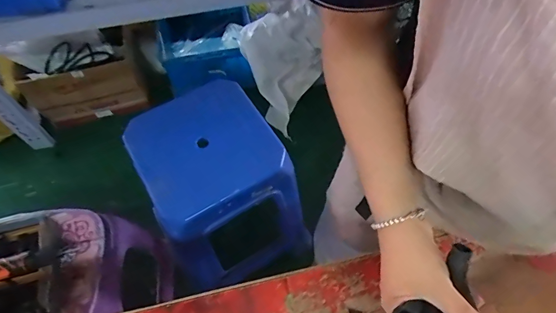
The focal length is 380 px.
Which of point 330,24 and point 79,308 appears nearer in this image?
point 330,24

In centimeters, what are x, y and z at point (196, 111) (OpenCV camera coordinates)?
(-18.2, -10.0, 83.2)

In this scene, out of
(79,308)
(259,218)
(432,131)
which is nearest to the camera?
(432,131)

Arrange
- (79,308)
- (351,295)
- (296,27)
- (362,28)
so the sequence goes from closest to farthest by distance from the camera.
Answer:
(362,28) → (351,295) → (79,308) → (296,27)

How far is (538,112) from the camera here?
0.191 meters

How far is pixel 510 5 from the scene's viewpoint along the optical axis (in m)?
0.174

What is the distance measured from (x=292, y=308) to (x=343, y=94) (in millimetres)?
264

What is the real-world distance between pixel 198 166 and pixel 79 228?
30.1cm

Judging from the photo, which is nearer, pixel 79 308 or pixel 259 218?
pixel 79 308

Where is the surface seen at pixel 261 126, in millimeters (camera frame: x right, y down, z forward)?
(-37, -67, 843)

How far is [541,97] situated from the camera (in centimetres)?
18.2

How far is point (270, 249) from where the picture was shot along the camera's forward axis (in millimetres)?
1055

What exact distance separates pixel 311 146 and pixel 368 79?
0.798 m

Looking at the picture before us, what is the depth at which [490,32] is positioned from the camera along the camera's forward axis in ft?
0.624

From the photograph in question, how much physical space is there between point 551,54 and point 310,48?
1.352 meters

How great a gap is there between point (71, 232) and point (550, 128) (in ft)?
2.924

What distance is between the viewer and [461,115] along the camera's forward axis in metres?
0.261

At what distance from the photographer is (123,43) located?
150.9 cm

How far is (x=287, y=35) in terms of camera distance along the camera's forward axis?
138.7cm

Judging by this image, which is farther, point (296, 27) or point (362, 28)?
point (296, 27)

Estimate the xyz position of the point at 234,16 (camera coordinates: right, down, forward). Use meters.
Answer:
(-0.216, -0.686, 1.850)

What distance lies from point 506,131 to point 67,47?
1.631m

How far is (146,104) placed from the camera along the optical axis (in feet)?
5.062
